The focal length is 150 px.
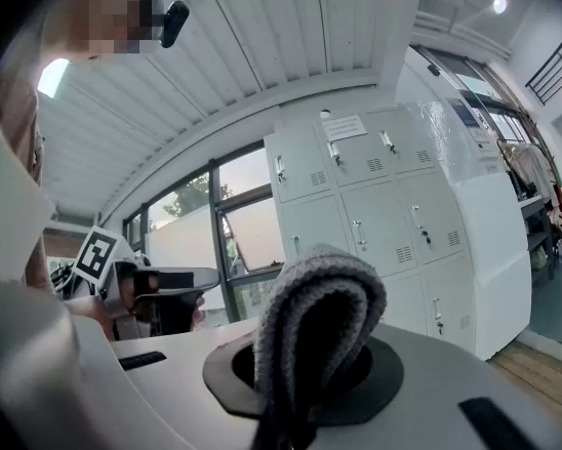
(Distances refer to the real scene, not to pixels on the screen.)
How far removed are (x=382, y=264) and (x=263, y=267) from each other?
1156 millimetres

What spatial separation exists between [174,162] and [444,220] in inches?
110.66

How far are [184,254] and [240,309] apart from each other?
109.5cm

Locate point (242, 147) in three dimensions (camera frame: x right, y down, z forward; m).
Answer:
(-0.504, -0.988, 1.876)

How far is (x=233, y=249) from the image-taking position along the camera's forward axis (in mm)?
1655

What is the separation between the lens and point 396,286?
521mm

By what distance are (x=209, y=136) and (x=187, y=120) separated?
15.42 inches

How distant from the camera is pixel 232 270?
161.2 cm

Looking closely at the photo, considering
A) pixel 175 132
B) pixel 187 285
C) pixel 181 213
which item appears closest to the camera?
pixel 187 285

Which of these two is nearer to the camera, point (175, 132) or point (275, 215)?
point (275, 215)

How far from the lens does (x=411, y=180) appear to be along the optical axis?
574mm

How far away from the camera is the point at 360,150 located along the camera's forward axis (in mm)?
684

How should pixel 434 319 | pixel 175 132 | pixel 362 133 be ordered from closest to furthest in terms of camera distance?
1. pixel 434 319
2. pixel 362 133
3. pixel 175 132

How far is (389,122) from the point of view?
2.161ft

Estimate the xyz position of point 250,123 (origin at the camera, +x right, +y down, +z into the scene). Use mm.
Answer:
(-371, -1159, 1625)

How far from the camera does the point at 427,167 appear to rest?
0.55m

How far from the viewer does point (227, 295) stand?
1.51 meters

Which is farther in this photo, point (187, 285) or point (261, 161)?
point (261, 161)

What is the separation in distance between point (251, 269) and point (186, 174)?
1.75 m

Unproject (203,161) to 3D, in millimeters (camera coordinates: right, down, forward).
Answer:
(-1078, -873, 2003)

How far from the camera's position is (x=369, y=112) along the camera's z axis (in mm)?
706

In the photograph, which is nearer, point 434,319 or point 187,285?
point 187,285

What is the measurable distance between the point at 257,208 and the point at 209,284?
58.21 inches
